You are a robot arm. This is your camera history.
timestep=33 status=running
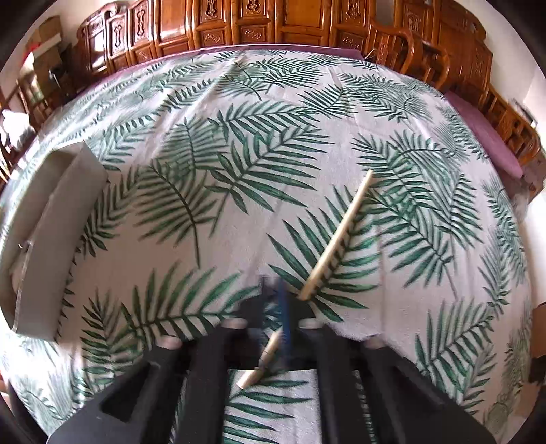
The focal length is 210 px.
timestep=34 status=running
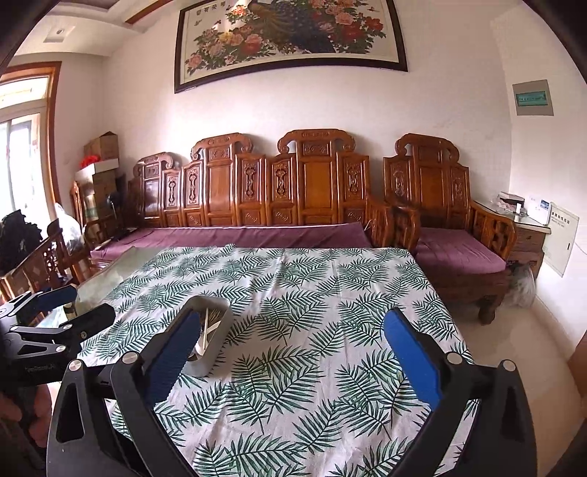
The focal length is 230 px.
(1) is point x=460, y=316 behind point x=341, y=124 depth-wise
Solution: no
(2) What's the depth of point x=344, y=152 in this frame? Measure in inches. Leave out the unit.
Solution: 54.1
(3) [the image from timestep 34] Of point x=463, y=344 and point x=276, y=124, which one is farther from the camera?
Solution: point x=276, y=124
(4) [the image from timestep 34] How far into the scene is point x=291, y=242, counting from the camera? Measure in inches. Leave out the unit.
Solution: 48.6
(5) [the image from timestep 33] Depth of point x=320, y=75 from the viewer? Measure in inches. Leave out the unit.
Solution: 10.8
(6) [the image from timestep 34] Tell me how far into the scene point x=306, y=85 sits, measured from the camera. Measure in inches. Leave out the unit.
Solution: 50.0
